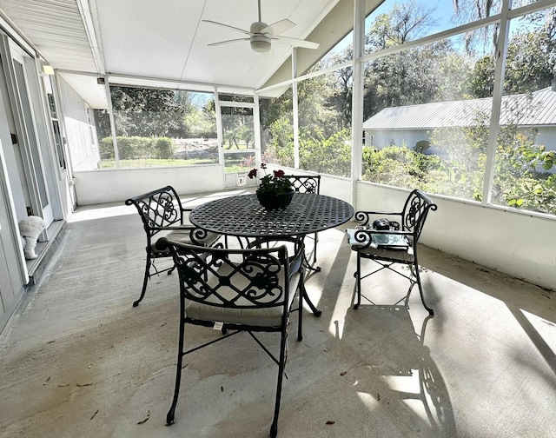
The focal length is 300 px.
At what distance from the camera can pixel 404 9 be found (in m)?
3.64

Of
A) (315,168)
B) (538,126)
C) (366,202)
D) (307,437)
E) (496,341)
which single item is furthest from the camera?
(315,168)

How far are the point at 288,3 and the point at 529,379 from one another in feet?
16.6

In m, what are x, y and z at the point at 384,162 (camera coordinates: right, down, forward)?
(1.47, -0.77, 4.17)

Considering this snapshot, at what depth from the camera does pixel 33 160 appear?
3.74m

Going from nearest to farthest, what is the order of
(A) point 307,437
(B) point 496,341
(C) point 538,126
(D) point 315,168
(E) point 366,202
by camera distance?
1. (A) point 307,437
2. (B) point 496,341
3. (C) point 538,126
4. (E) point 366,202
5. (D) point 315,168

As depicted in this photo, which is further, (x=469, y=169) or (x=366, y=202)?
(x=366, y=202)

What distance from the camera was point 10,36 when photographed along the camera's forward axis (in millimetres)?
3215

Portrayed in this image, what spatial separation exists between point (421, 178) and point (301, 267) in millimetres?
2609

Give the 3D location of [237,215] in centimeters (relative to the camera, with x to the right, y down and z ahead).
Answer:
(-30, -3, 226)

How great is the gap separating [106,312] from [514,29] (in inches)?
162

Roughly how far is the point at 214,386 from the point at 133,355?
23.5 inches

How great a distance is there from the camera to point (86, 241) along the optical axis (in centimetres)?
394

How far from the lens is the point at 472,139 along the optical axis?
3.06 metres

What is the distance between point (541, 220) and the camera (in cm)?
254

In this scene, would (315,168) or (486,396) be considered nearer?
(486,396)

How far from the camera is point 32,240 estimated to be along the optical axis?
2.96 metres

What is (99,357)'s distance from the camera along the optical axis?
1.83 m

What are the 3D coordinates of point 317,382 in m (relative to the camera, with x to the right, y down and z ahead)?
(0.21, 0.88, 1.62)

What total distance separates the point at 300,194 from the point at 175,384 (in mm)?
1978

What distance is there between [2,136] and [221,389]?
3.20 m

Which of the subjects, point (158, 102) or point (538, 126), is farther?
point (158, 102)

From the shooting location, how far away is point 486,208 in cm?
292
